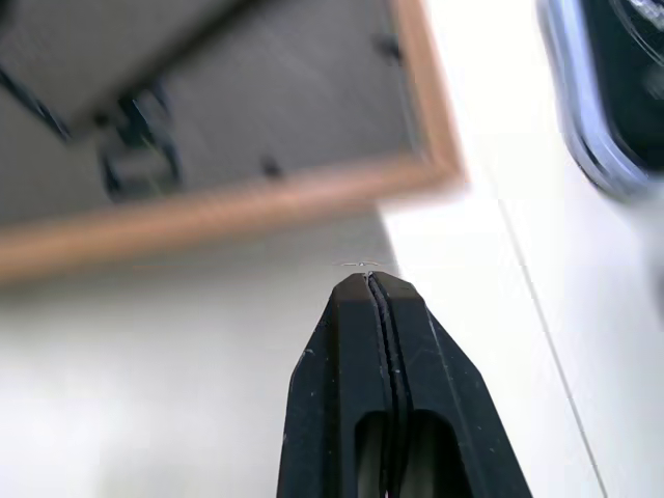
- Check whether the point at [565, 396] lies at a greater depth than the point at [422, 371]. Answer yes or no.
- yes
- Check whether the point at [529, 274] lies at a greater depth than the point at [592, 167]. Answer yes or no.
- no
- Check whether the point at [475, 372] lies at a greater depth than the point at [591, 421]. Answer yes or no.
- no
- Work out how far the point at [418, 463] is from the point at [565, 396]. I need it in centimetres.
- around 19.3 cm
